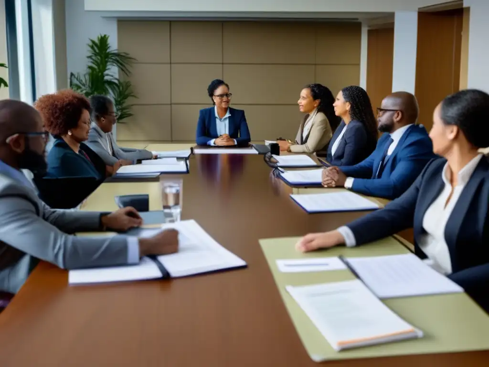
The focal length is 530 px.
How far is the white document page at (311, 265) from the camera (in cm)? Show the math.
Edges: (277, 266), (344, 263)
True span ~ 18.1 cm
Span in the image = sqrt((344 - 277)**2 + (266 - 263)**2) = 67 px
Distance from the camera = focal length * true span / span in the image = 530 * 18.1 / 67 = 143.2 cm
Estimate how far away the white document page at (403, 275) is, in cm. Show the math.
Edges: (343, 258), (463, 291)
True span ~ 31.6 cm
Span in the image = sqrt((463 - 343)**2 + (291 - 258)**2) = 124 px
Distance from the camera = focal length * true span / span in the image = 530 * 31.6 / 124 = 135.1 cm
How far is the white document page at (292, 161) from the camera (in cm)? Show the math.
Edges: (276, 164), (316, 163)
True span ~ 26.4 cm
Span in the image = sqrt((316 - 276)**2 + (164 - 163)**2) = 40 px
Distance from the camera = focal length * true span / span in the image = 530 * 26.4 / 40 = 349.8 cm
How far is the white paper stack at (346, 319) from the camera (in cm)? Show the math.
Edges: (286, 287), (422, 336)
True span ~ 30.1 cm
Span in the image = sqrt((422 - 286)**2 + (336 - 287)**2) = 145 px
Distance from the camera = focal length * true span / span in the image = 530 * 30.1 / 145 = 110.0 cm
